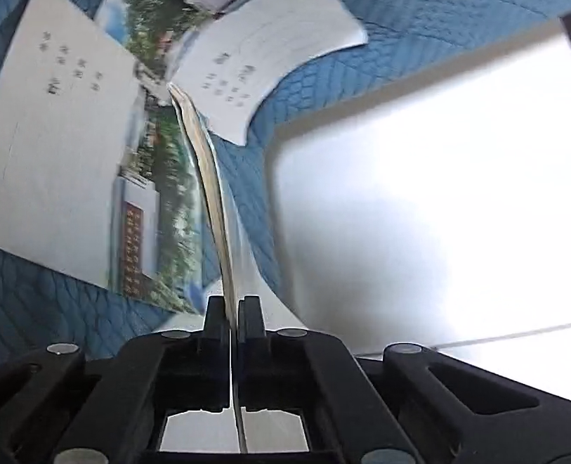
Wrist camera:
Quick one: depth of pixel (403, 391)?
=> 8.9 cm
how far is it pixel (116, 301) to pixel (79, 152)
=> 9.4 cm
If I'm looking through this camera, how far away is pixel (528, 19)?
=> 41.1 cm
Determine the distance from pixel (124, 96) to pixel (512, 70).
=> 41.0 cm
